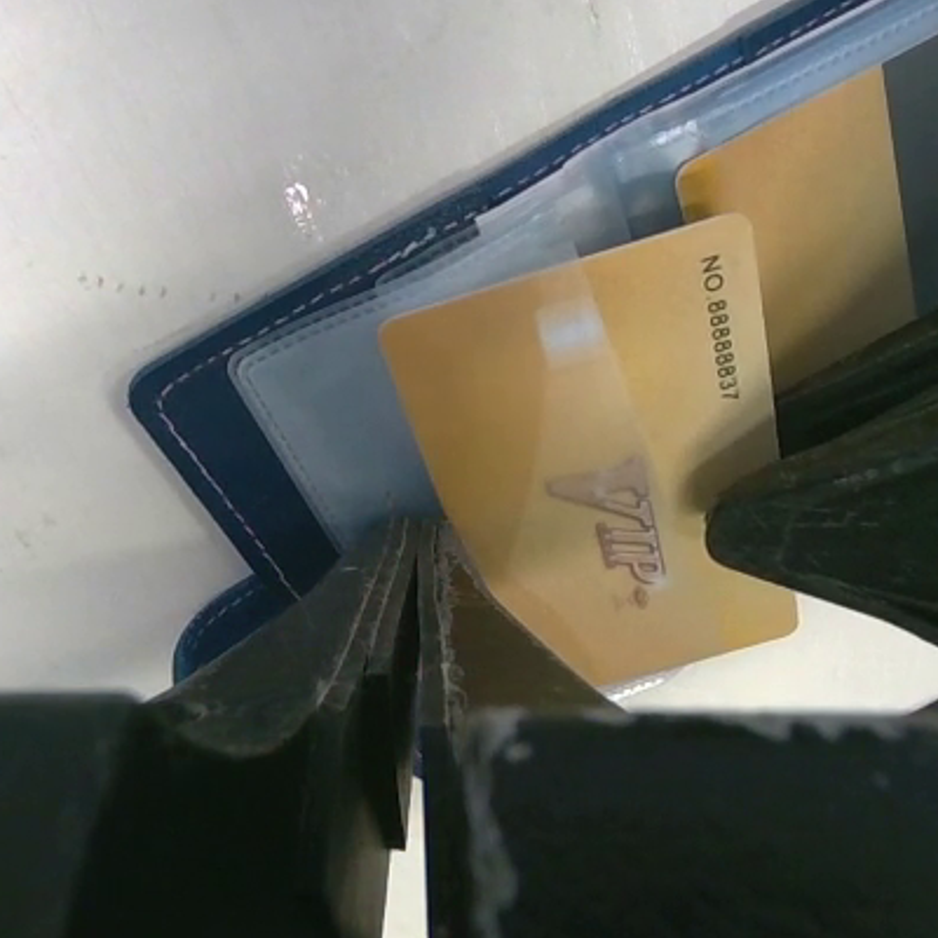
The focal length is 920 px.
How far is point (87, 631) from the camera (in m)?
0.145
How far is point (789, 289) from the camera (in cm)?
14.9
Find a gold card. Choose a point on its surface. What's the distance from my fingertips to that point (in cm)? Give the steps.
Where the fingertips would meet: pixel (415, 531), depth ~ 15.0 cm
Gold card: pixel (587, 399), depth ~ 13.9 cm
Ahead = object depth - fingertip depth = 13.9 - 15.0 = -1.1 cm
Right of the fingertips ~ 2.6 cm
Down from the fingertips ~ -2.1 cm
Total distance = sqrt(ahead**2 + right**2 + down**2) = sqrt((-1.1)**2 + 2.6**2 + (-2.1)**2) = 3.5 cm
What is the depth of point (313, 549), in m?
0.149
